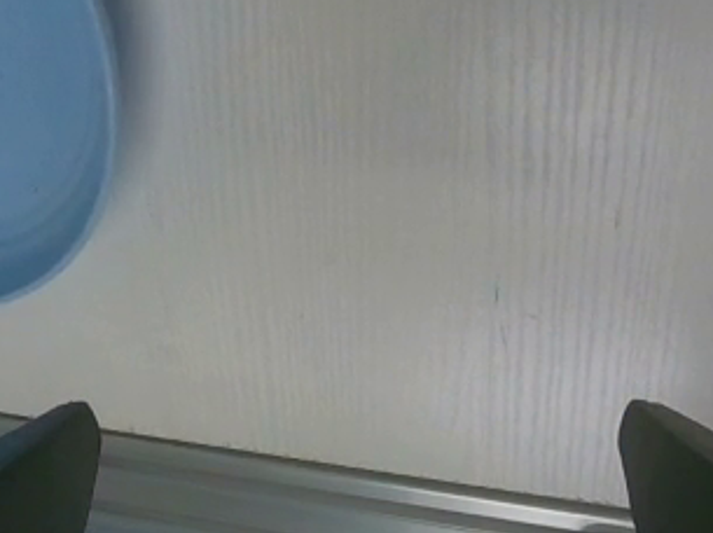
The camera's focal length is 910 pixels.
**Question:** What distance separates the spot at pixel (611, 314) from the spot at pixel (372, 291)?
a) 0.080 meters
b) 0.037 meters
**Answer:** a

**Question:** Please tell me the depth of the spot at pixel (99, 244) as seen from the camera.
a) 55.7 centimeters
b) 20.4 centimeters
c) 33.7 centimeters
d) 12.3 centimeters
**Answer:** c

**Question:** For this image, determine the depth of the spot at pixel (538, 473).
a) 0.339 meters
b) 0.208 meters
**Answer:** a

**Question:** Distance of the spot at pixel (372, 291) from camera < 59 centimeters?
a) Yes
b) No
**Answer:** a

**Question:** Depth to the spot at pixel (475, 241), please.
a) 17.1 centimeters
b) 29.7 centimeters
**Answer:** b

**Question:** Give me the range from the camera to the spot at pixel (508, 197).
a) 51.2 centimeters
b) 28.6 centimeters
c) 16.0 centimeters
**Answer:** b

